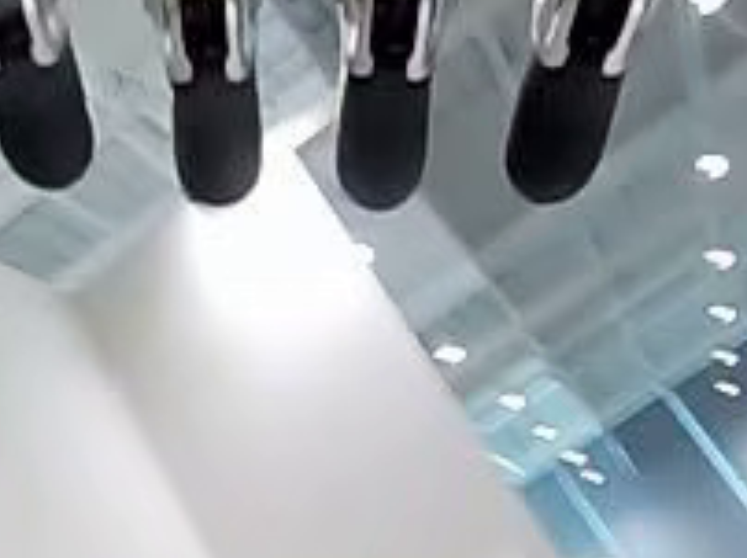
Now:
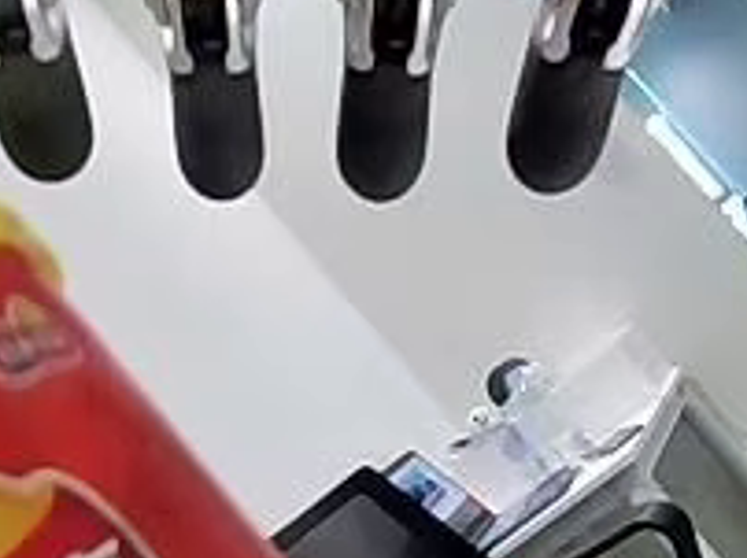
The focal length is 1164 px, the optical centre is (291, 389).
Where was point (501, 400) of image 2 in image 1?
out of view
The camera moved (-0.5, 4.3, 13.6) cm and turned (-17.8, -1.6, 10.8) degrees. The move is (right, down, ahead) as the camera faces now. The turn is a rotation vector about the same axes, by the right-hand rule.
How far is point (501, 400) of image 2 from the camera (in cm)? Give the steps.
Same point in image 1: out of view, so can't triangulate
Depth ≈ 197.5 cm
